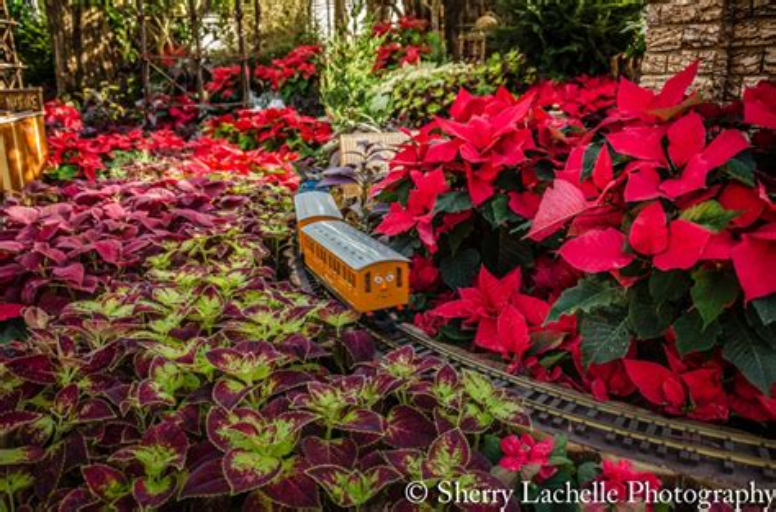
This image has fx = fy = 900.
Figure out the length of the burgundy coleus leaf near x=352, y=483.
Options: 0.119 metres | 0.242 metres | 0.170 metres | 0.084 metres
0.119 metres

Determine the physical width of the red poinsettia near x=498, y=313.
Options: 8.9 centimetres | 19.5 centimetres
19.5 centimetres

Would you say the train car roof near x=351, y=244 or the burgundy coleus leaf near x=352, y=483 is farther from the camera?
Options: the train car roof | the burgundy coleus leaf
the train car roof

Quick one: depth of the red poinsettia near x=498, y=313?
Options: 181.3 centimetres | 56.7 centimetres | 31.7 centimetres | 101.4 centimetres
181.3 centimetres

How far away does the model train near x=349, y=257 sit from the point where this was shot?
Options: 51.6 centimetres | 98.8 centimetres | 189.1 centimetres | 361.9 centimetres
189.1 centimetres

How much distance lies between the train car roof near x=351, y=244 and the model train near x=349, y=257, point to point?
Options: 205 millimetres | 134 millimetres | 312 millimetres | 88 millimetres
88 millimetres

